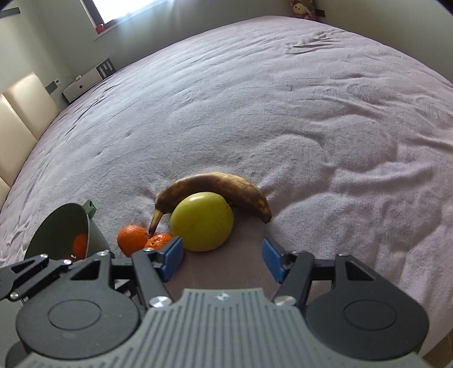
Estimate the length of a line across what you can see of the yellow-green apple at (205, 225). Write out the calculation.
Real size: about 6.4 cm
Opposite edges: (183, 200), (222, 244)
Apparent size = sqrt((222 - 183)^2 + (244 - 200)^2) = 59 px
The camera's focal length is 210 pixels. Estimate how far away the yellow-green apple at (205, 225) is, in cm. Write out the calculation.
Distance from the camera = focal length * real size / apparent size = 210 * 6.4 / 59 = 22.8 cm
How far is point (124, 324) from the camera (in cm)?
4.4
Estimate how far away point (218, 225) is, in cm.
21.6
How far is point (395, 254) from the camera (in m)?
0.160
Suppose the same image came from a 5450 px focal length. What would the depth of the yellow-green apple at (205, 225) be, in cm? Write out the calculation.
Distance from the camera = focal length * real size / apparent size = 5450 * 6.4 / 59 = 591.2 cm
